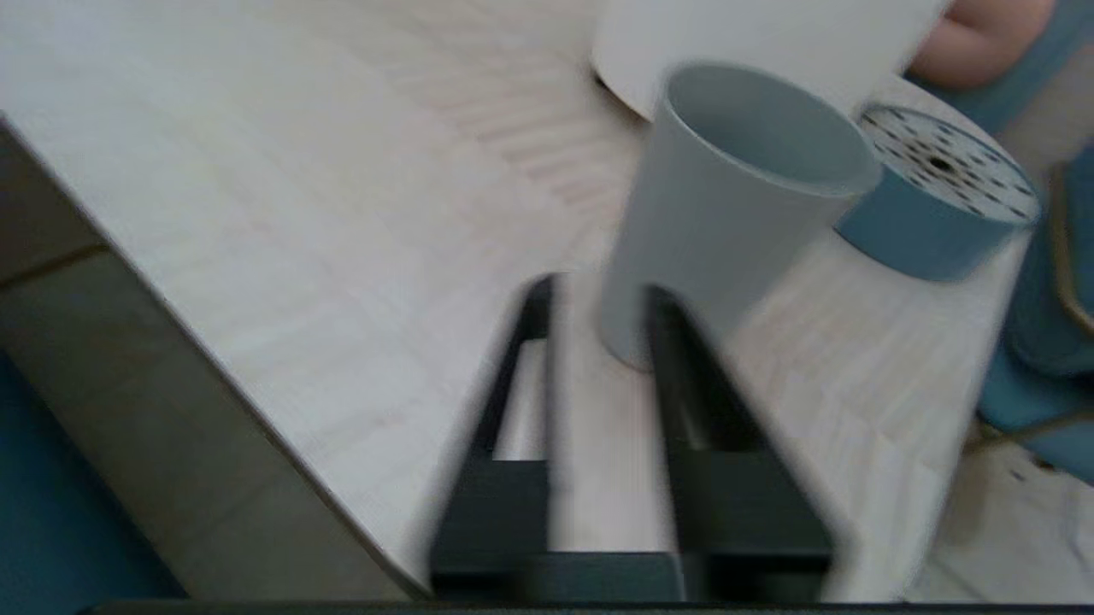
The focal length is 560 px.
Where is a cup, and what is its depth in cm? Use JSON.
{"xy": [735, 219], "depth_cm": 18.5}
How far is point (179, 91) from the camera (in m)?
0.332
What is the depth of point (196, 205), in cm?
27.3
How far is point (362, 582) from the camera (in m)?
0.828
